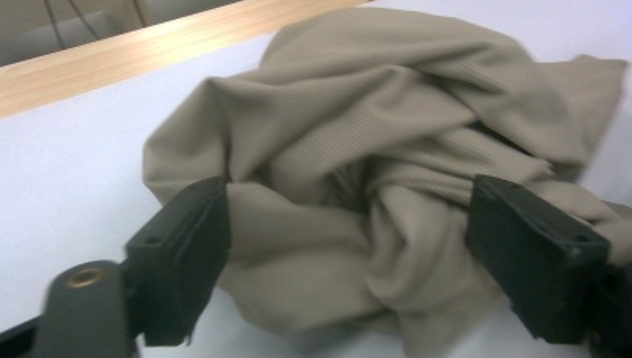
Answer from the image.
How far from the camera would you say point (58,93) is (centimetres)? Just the number.
24.5
How far is point (81,128) away from point (30,169) (centimetres)? Just the number.
3.4
how far away is point (587,52) from point (92,24)
Report lengths in centimetres. Just the number.
137.2
the depth at point (587,52) (centimetres)? Just the number.
26.4
Which one is less deep in the scene, point (545,261) or point (489,25)?
point (545,261)
